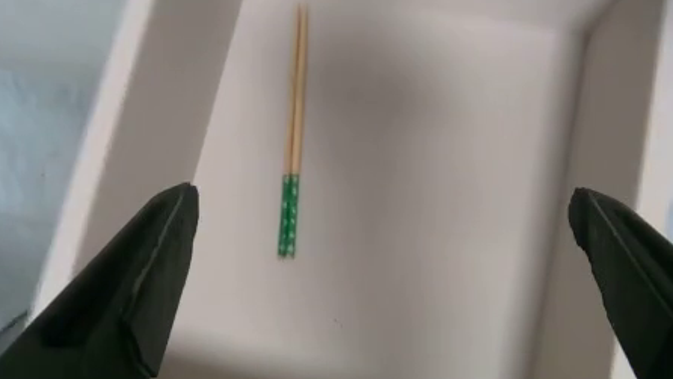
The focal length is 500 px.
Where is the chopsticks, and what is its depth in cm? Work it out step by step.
Position in the image: (290, 133)
Edge pixels: (286, 257), (303, 4)
Size in the image = √((303 - 286)² + (257 - 4)²) = 254 px
Real size ≈ 22.3 cm
Depth = focal length · real size / size in the image = 500 · 22.3 / 254 = 43.9 cm
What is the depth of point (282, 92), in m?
0.435
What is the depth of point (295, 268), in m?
0.421
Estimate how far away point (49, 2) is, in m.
0.463
